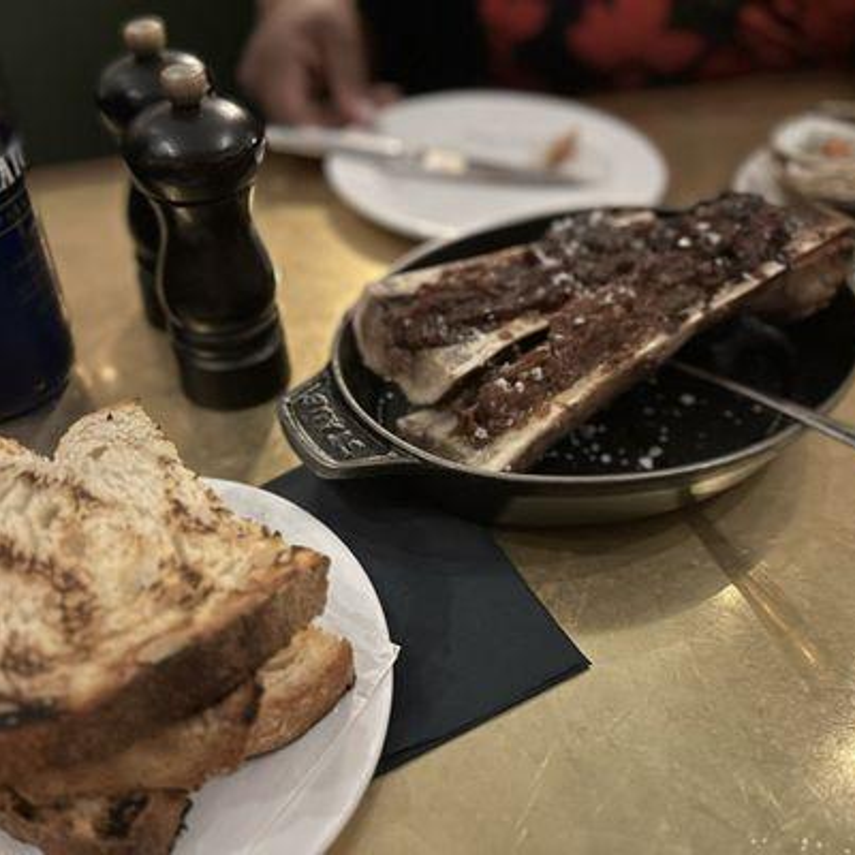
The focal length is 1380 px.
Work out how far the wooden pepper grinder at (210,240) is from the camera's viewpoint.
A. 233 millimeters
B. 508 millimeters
B

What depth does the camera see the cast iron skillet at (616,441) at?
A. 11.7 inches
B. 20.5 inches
B

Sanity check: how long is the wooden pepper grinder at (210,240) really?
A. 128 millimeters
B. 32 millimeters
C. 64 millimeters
A

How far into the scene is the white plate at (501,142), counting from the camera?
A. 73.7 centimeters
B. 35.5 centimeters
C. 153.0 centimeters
A

